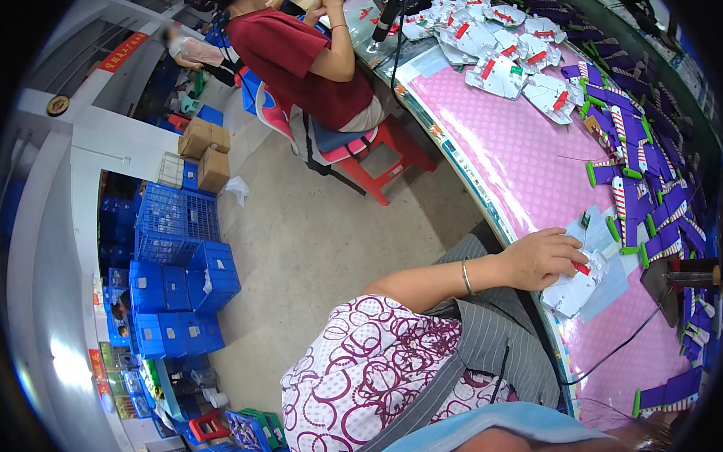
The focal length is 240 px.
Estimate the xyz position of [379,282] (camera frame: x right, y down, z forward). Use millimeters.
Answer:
(28, 86, 363)

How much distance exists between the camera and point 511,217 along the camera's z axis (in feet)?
1.069

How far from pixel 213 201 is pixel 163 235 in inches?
27.03

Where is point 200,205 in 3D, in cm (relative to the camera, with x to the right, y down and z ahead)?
(-159.6, -20.8, 200.7)

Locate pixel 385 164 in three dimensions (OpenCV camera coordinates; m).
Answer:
(0.133, -0.336, 1.303)

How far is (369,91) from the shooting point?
683 mm

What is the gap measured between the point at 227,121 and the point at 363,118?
250.7 centimetres

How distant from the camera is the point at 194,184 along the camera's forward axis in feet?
6.609

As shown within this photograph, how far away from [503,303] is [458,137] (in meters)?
0.301

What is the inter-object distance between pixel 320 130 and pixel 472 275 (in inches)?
30.02

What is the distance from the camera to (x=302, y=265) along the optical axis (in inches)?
58.24

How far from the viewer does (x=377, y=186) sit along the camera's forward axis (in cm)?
108.7

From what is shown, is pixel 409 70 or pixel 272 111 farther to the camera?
pixel 272 111

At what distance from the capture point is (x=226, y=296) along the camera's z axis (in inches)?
69.44

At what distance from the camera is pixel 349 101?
63.4 cm

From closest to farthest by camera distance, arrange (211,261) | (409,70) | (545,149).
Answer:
(545,149) < (409,70) < (211,261)

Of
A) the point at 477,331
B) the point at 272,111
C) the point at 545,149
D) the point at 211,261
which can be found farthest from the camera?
the point at 211,261

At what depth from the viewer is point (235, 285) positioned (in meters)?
1.767

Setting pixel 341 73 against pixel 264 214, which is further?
pixel 264 214

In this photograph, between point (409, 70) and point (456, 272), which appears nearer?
point (456, 272)

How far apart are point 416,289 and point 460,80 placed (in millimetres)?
412

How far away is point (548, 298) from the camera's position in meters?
0.263

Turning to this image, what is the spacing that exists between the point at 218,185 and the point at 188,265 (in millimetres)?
865
